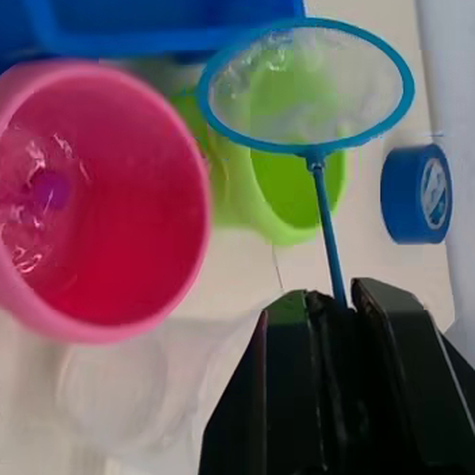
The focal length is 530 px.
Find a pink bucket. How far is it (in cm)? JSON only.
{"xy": [60, 207], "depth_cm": 25.8}
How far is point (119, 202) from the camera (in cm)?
26.0
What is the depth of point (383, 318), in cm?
7.2
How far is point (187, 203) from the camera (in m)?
0.25
